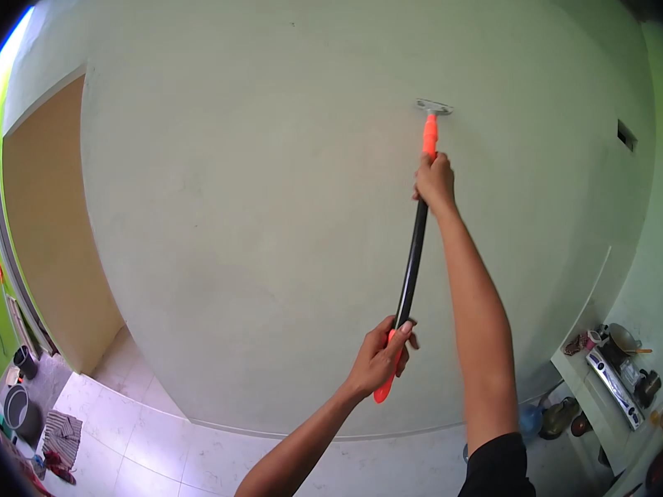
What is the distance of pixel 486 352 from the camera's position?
0.264m

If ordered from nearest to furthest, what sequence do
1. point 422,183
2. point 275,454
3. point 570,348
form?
point 275,454 → point 422,183 → point 570,348

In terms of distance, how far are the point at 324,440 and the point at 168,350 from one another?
87.5 centimetres

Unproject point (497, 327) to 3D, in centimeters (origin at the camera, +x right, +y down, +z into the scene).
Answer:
(21.8, 10.5, 27.2)

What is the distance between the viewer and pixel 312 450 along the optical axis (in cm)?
28.6

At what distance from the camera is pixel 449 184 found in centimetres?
39.0

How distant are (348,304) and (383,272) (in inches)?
5.86

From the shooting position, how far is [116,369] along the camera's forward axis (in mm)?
1552

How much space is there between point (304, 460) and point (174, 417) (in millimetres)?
1617

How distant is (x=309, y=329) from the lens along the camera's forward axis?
823mm

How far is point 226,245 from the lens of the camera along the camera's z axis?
66.6 cm

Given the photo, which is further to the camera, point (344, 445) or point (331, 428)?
point (344, 445)

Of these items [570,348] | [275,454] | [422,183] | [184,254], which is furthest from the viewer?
[570,348]

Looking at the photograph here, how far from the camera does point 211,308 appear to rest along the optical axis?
2.505 ft

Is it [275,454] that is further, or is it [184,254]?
[184,254]

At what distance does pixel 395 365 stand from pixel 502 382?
165 mm

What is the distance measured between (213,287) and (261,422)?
0.996m

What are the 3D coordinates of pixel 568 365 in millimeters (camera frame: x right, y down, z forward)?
(1402, 699, 885)

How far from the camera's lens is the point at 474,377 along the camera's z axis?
26.4 cm

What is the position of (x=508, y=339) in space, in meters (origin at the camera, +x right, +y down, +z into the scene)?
(0.235, 0.123, 0.264)

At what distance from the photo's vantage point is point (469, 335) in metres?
0.291

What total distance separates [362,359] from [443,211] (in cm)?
25.7
